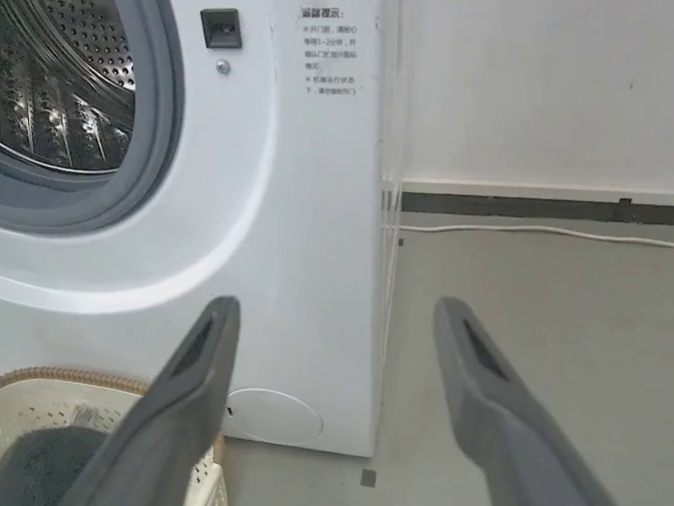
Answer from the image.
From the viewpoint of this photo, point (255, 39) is 29.7 cm away.
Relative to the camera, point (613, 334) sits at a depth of 72.0 cm.
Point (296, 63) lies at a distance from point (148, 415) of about 24.5 cm.
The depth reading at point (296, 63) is 28.3 cm.
